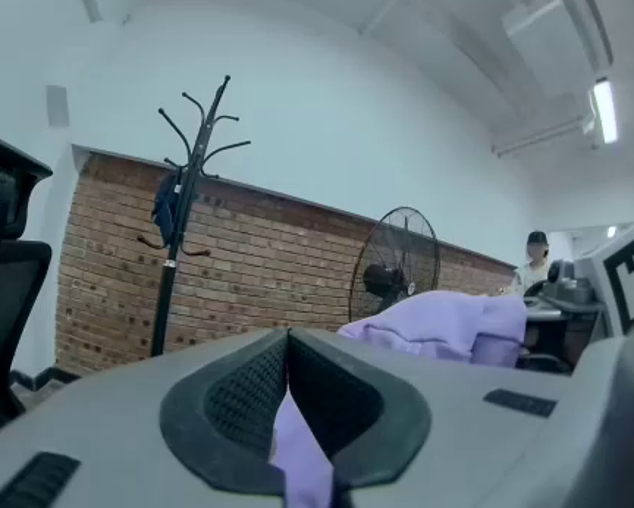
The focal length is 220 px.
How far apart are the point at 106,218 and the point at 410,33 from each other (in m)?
2.729

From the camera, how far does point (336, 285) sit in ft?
4.834

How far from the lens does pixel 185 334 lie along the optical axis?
1081 millimetres

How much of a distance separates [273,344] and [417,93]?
2334 mm

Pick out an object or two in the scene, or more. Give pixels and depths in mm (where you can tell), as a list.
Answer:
- coat rack [181,210]: 691 mm
- lilac cloth [301,455]

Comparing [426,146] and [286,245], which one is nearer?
[286,245]

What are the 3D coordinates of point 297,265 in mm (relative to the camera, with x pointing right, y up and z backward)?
(-119, -68, -1347)

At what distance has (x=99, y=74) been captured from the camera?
0.614 metres

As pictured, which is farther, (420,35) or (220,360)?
(420,35)

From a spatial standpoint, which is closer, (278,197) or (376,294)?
(376,294)

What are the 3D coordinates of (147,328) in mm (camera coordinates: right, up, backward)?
(-902, -438, -986)

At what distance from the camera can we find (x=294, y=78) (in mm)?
1146

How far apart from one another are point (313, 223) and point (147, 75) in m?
1.338

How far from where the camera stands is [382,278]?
1130 millimetres

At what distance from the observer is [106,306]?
87.9 cm

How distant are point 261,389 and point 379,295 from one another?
1.124m

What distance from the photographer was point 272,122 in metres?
1.102

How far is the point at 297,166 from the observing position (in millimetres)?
1180
